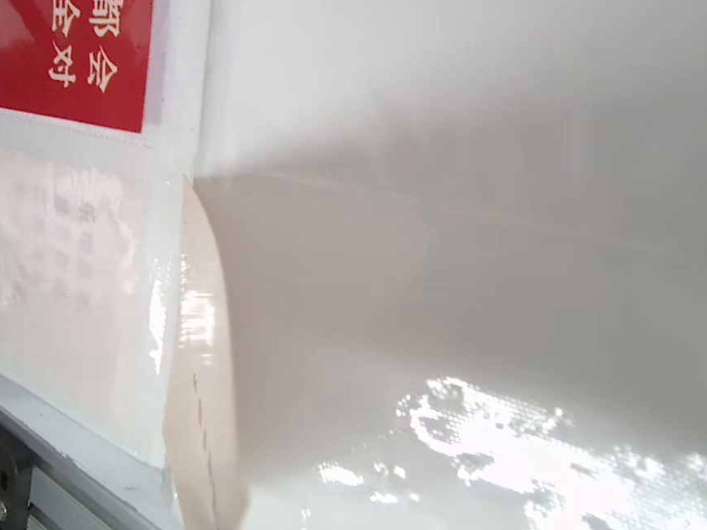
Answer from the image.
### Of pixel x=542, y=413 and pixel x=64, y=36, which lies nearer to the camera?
Pixel x=542, y=413.

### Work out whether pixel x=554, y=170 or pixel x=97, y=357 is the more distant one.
Pixel x=97, y=357.

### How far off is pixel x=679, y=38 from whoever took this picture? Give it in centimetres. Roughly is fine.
Approximately 14 centimetres.

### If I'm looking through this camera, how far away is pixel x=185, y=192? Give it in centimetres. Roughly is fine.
Approximately 19 centimetres.

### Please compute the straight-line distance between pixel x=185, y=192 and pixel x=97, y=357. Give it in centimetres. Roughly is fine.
Approximately 8 centimetres.

